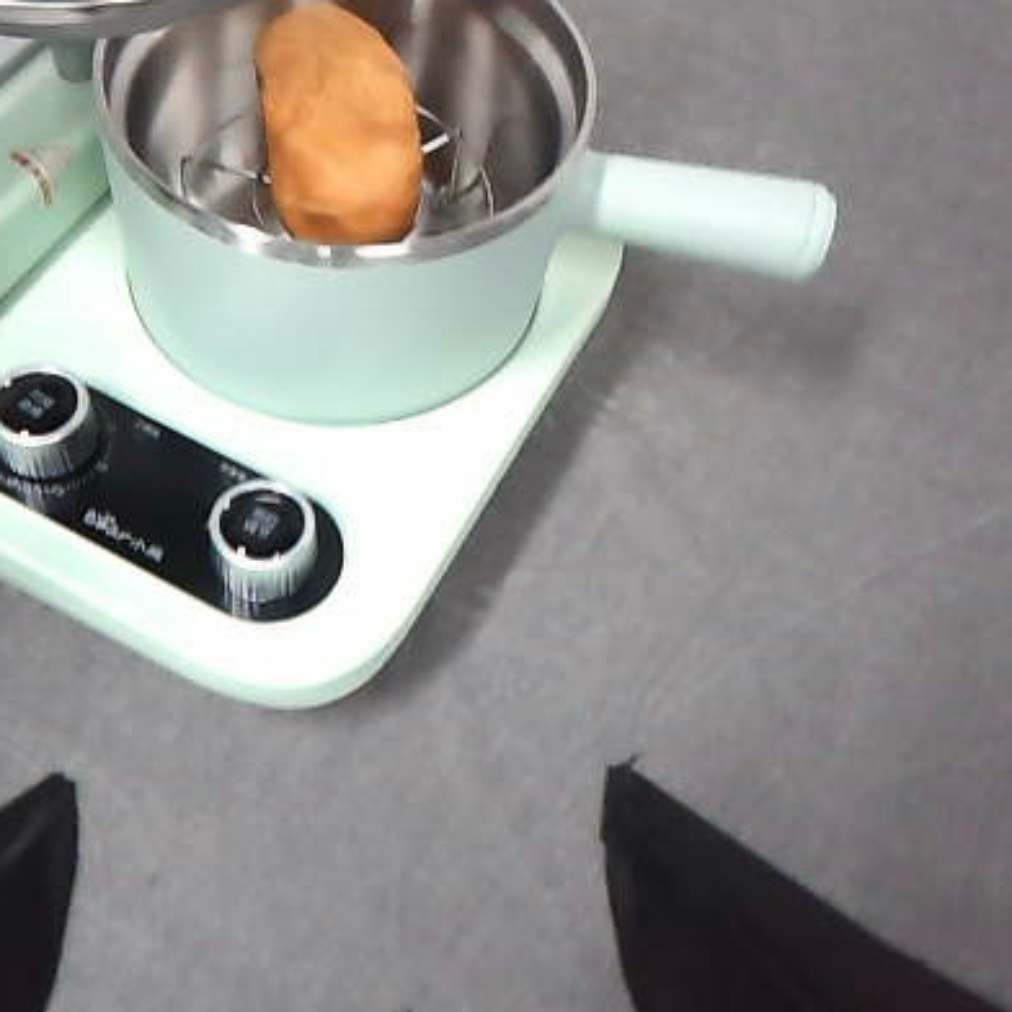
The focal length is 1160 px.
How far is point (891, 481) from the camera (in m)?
0.464
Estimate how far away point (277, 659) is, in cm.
35.3
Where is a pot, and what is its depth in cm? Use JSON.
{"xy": [344, 303], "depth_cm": 34.5}
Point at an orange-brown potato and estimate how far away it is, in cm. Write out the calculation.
Pixel: (342, 125)
Endpoints: (265, 130), (416, 115)
Apparent size = sqrt((416 - 265)^2 + (130 - 115)^2) = 152 px
Actual size ≈ 4.7 cm
Depth = focal length * actual size / apparent size = 1160 * 4.7 / 152 = 35.9 cm
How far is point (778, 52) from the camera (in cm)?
59.4
